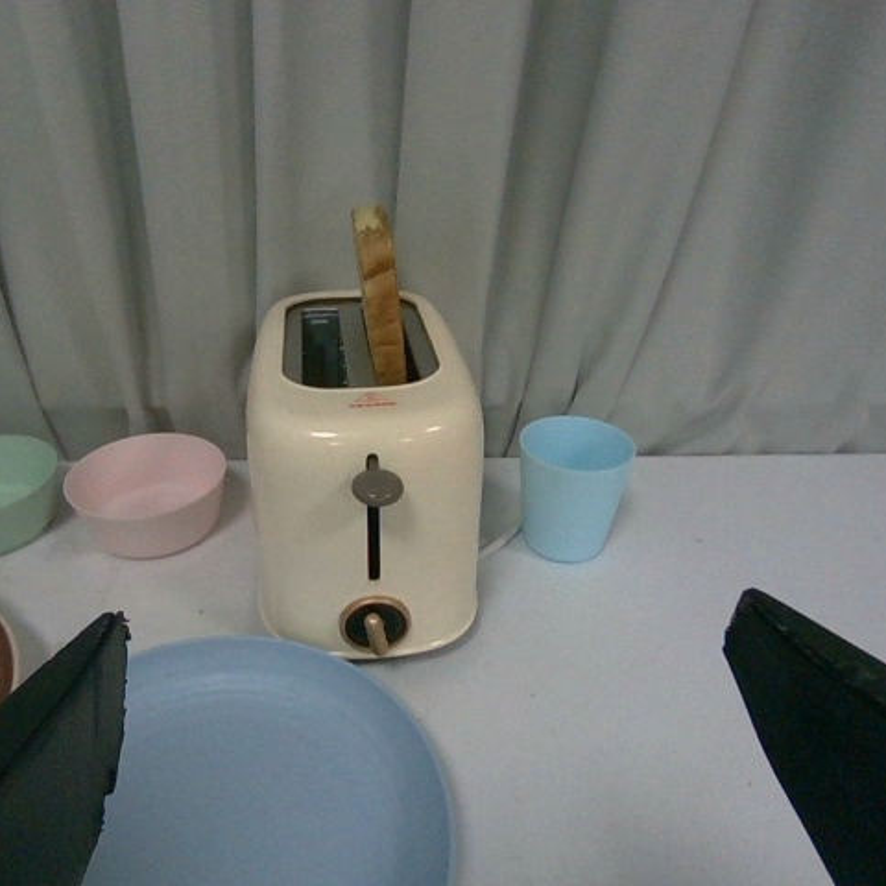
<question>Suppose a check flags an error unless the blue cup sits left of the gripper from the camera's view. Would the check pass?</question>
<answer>no</answer>
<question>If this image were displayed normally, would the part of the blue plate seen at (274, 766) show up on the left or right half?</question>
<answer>left</answer>
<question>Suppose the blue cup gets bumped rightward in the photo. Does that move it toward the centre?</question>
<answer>no</answer>
